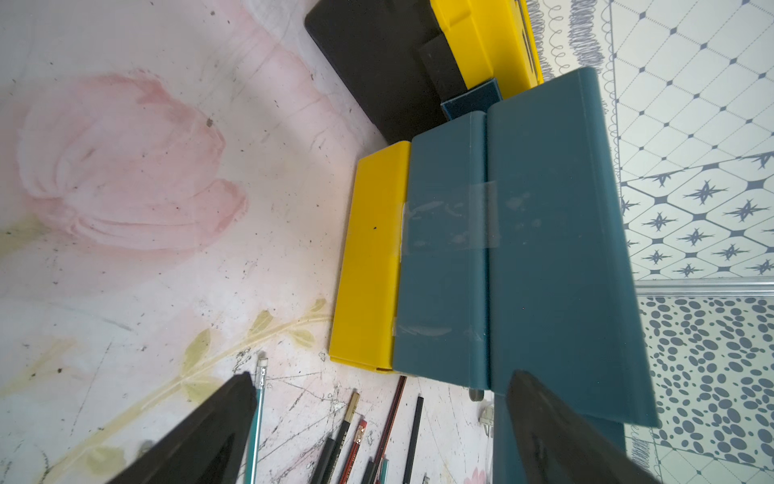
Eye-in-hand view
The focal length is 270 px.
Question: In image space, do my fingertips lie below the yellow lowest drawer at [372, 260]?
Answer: yes

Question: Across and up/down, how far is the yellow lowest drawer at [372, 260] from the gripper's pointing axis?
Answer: 0.8 centimeters left and 4.7 centimeters down

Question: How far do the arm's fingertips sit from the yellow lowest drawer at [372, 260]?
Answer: 16.4 centimeters

